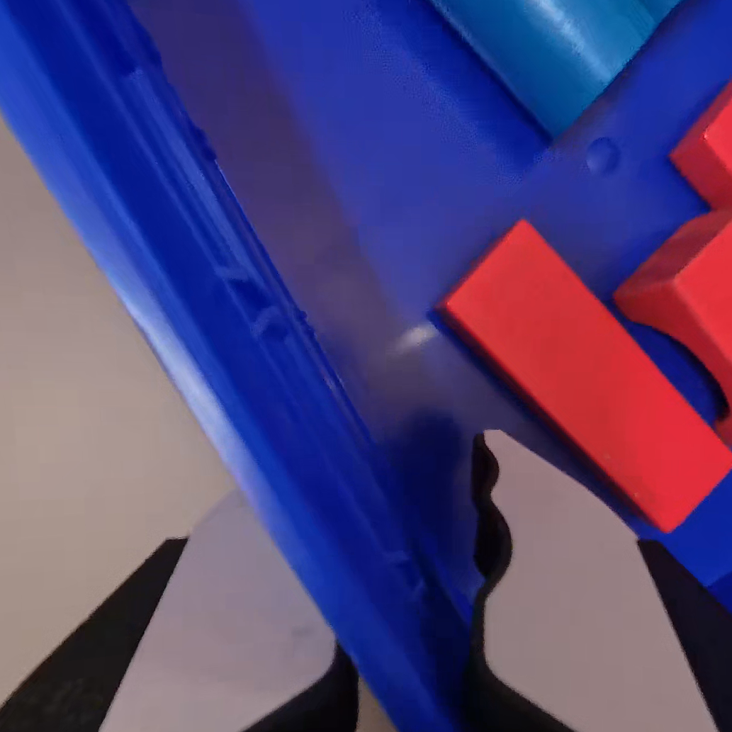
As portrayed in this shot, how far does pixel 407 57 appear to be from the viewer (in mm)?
161

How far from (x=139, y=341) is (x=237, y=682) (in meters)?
0.11

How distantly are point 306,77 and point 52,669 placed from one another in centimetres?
14.1

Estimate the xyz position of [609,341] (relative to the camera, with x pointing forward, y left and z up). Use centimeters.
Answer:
(14.7, -6.3, 0.5)

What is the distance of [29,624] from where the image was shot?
0.15 metres

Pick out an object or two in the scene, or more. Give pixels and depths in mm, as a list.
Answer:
- blue plastic bin (246,174): 157 mm

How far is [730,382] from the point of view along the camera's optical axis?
14.1 centimetres

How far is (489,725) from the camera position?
63 mm

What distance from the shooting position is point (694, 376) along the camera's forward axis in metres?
0.16

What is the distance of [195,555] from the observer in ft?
0.29

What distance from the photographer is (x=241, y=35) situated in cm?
15.8

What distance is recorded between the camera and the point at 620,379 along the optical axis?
5.80 inches

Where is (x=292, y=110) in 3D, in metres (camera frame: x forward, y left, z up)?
(0.158, 0.017, 0.059)
